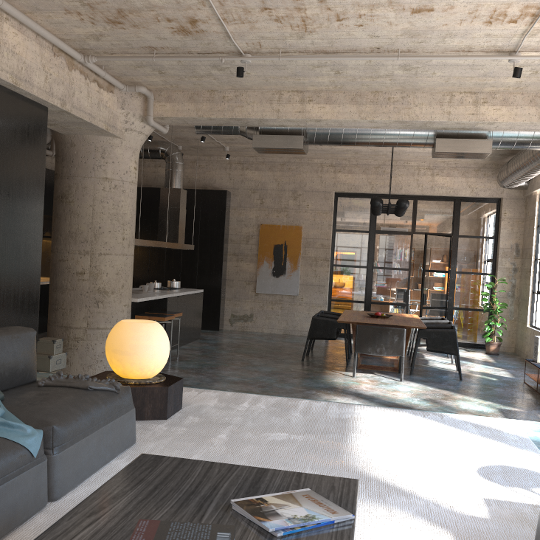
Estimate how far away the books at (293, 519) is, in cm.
217.2
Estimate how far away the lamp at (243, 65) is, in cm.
660.5
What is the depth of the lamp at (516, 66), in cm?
609.0
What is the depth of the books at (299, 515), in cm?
217.2
